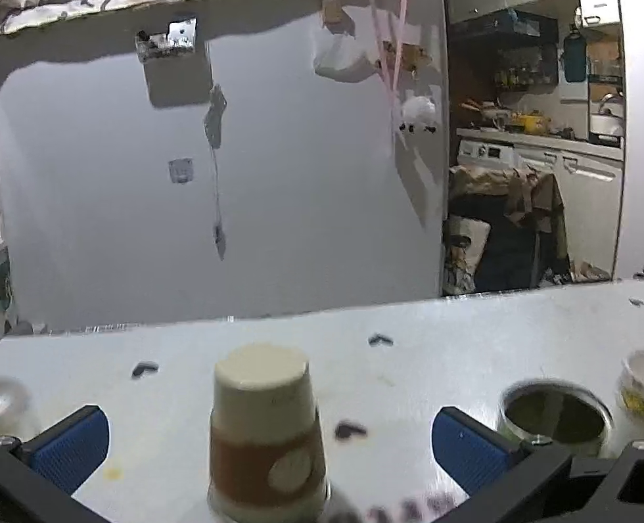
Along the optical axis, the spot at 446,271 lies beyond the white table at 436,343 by 827 mm.
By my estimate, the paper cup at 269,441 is 259 mm from the camera.
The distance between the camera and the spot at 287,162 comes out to 1141 mm.
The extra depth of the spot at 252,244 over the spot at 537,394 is 890 mm.
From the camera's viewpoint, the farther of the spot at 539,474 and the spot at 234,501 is the spot at 234,501.
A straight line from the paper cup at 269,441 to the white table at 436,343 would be 302 mm long.
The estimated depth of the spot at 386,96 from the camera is 1139 mm.
